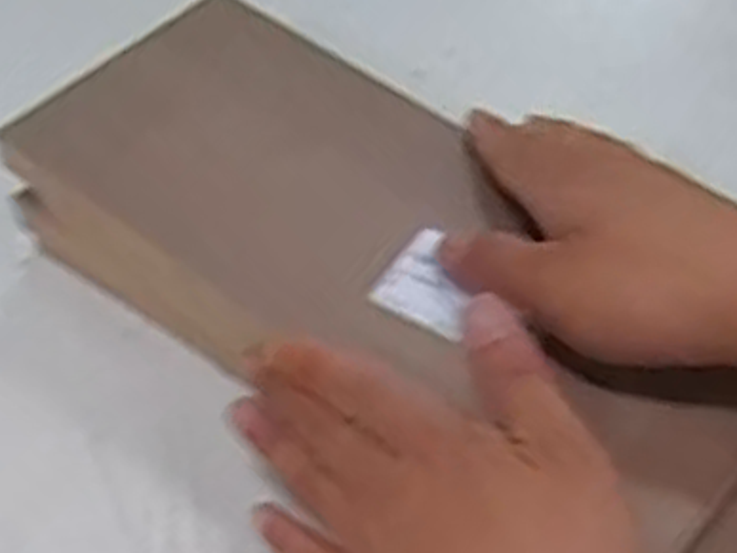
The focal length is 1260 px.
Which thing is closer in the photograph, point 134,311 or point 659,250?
point 659,250

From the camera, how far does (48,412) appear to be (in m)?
0.497

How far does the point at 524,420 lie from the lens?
1.168 feet

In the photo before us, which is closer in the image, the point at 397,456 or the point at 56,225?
the point at 397,456

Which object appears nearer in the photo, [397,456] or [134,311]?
[397,456]

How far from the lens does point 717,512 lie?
0.389 meters

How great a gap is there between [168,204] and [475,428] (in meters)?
0.163

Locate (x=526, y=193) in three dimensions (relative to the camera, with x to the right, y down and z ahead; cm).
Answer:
(5.5, -2.9, 44.0)

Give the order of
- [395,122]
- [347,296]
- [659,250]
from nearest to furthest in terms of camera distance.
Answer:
[659,250] < [347,296] < [395,122]

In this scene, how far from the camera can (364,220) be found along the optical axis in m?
0.469

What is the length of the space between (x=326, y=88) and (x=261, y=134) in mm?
35

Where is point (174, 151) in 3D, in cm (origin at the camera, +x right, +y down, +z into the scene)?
(-7.3, -4.7, 48.7)

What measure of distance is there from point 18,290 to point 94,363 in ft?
0.174

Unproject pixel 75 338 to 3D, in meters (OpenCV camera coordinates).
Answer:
(-0.117, 0.025, 0.516)

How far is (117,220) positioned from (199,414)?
0.080 m

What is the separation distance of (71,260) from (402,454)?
208mm

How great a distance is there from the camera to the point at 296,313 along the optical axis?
44.0 cm

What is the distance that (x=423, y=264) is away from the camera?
0.447 meters

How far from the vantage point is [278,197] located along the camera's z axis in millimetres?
477

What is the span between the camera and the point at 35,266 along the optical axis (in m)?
0.543

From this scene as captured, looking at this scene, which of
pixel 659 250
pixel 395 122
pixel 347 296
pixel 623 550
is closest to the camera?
pixel 623 550

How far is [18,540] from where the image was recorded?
46.3 cm

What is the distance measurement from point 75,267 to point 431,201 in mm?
157
